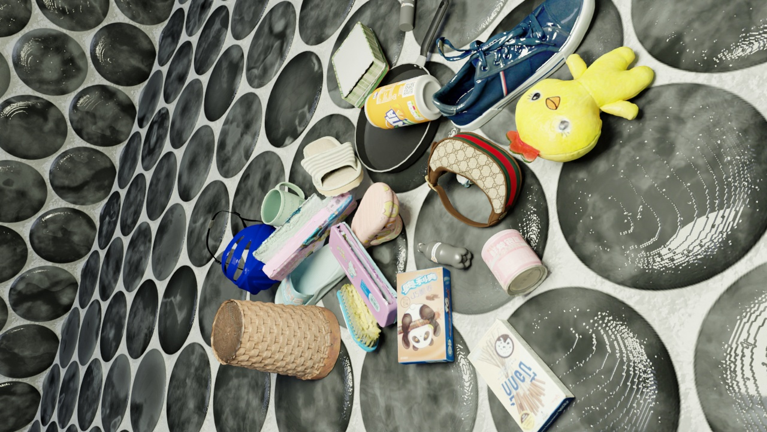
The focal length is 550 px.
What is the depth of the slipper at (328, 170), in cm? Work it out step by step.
Edges: (319, 138), (345, 193)
Real size parallel to the image plane ≈ 12.7 cm
Size in the image = √((345 - 319)² + (193 - 138)²) = 61 px
Depth = focal length × real size / size in the image = 550 × 12.7 / 61 = 114.5 cm
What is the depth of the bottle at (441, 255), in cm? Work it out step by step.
Edges: (417, 247), (471, 260)
Real size parallel to the image plane ≈ 9.3 cm
Size in the image = √((471 - 417)² + (260 - 247)²) = 56 px
Depth = focal length × real size / size in the image = 550 × 9.3 / 56 = 91.3 cm
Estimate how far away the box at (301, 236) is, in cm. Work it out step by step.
Edges: (264, 273), (349, 192)
Real size parallel to the image plane ≈ 23.9 cm
Size in the image = √((349 - 264)² + (273 - 192)²) = 117 px
Depth = focal length × real size / size in the image = 550 × 23.9 / 117 = 112.4 cm
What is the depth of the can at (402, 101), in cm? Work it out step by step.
Edges: (364, 108), (440, 88)
Real size parallel to the image plane ≈ 14.3 cm
Size in the image = √((440 - 364)² + (108 - 88)²) = 79 px
Depth = focal length × real size / size in the image = 550 × 14.3 / 79 = 99.6 cm
